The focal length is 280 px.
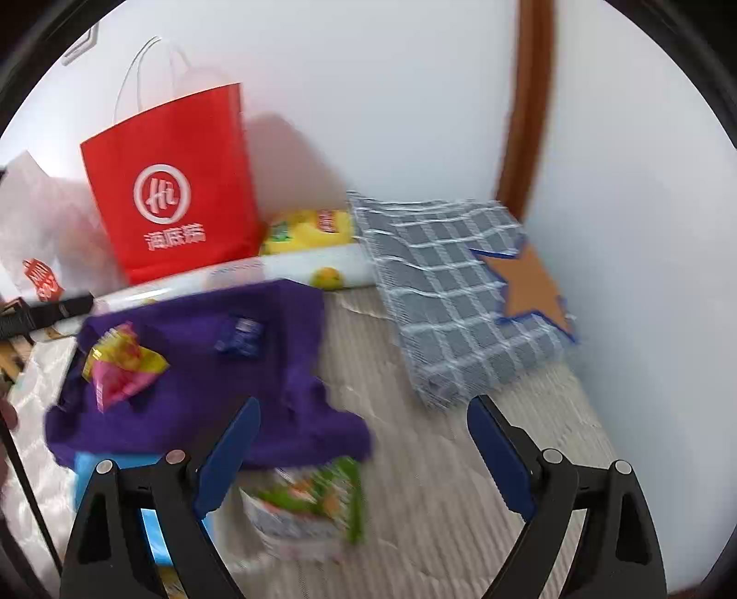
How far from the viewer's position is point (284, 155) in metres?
0.384

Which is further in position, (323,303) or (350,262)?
(350,262)

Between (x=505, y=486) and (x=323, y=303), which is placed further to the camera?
(x=323, y=303)

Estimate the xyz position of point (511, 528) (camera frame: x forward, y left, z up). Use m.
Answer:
(0.171, -0.128, -0.180)

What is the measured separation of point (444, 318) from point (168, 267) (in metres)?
0.379

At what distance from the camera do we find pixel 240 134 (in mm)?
266

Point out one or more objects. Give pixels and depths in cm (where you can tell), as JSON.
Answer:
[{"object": "blue packet", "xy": [148, 516]}, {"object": "striped bedding", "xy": [438, 461], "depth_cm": 22.3}, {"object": "green-and-white snack bag", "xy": [309, 507], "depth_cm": 15.0}]

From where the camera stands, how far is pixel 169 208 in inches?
10.95

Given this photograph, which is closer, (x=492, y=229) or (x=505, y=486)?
(x=505, y=486)

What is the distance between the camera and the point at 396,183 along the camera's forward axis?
46.1 cm

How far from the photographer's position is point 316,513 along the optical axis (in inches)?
5.85

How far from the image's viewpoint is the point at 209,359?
0.279 m

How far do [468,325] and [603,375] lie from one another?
289 mm

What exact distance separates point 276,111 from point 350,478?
18.71 inches

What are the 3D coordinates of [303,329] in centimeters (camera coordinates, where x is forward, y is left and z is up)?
(28.5, 6.1, -0.9)

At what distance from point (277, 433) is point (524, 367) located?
0.833 feet

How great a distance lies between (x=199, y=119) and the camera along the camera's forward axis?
0.691 feet

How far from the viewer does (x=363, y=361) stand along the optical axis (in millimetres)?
301
